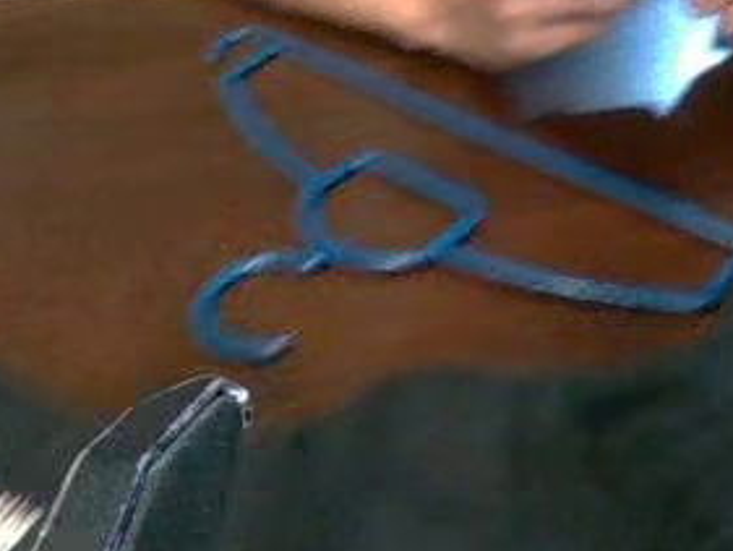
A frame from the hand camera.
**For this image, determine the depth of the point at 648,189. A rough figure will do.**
19 inches

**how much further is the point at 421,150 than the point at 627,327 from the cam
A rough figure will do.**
4 inches

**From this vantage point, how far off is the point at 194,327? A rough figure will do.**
18 inches

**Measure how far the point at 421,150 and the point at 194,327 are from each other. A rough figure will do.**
6 inches

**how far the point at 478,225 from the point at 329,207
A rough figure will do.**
3 inches

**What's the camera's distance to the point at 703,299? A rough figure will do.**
17 inches

